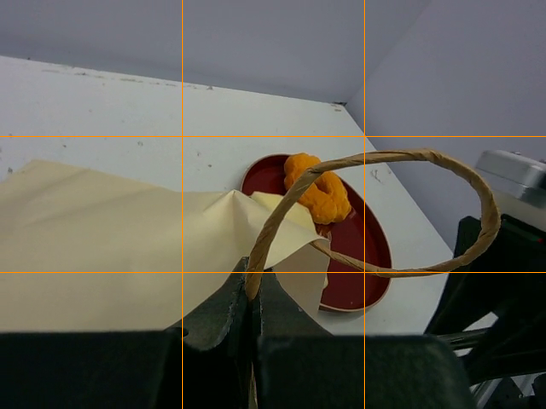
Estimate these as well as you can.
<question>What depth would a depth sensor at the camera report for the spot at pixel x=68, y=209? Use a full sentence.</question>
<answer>From the lens, the spot at pixel x=68, y=209 is about 31.6 cm away.</answer>
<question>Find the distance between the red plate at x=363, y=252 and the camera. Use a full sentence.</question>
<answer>The red plate at x=363, y=252 lies at roughly 60.1 cm from the camera.</answer>
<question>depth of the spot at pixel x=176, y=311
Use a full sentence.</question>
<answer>As far as I can tell, the spot at pixel x=176, y=311 is 26.7 cm from the camera.</answer>
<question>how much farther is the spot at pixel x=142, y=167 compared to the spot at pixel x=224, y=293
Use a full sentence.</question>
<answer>The depth of the spot at pixel x=142, y=167 minus the depth of the spot at pixel x=224, y=293 comes out to 36.4 cm.</answer>
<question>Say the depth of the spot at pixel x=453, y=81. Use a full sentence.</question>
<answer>The z-distance from the camera to the spot at pixel x=453, y=81 is 78.8 cm.</answer>
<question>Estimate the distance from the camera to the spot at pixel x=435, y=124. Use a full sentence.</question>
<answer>The spot at pixel x=435, y=124 has a depth from the camera of 83.0 cm.</answer>
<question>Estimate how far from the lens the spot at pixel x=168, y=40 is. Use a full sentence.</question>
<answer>The scene depth at the spot at pixel x=168, y=40 is 58.5 cm.</answer>
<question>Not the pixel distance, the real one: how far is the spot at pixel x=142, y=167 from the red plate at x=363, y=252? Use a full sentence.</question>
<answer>The Euclidean distance from the spot at pixel x=142, y=167 to the red plate at x=363, y=252 measures 39.4 cm.</answer>
